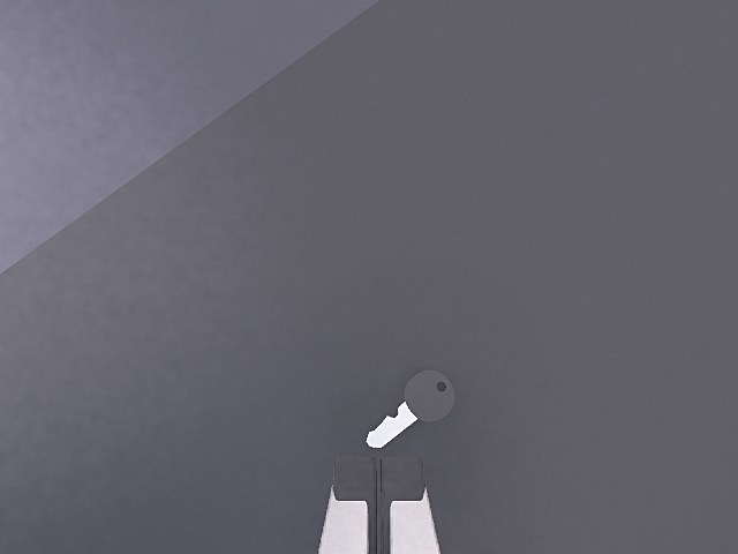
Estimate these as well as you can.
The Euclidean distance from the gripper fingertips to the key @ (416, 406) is 116 millimeters.
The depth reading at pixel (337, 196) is 239 millimeters.
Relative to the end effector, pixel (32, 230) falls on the left.
